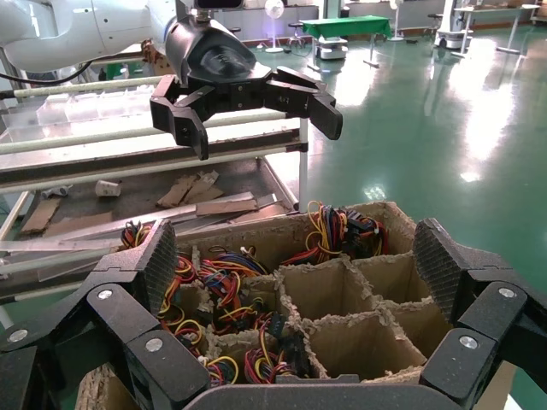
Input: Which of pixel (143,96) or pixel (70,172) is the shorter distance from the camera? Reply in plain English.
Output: The nearer to the camera, of pixel (143,96) and pixel (70,172), is pixel (70,172).
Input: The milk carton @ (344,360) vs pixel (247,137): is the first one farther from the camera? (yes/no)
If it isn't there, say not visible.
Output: not visible
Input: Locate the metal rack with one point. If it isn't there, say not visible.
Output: (118,171)
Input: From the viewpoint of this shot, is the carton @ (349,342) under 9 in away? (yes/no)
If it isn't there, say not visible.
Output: No.
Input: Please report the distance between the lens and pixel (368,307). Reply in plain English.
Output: From the viewpoint of this photo, pixel (368,307) is 16.9 in away.
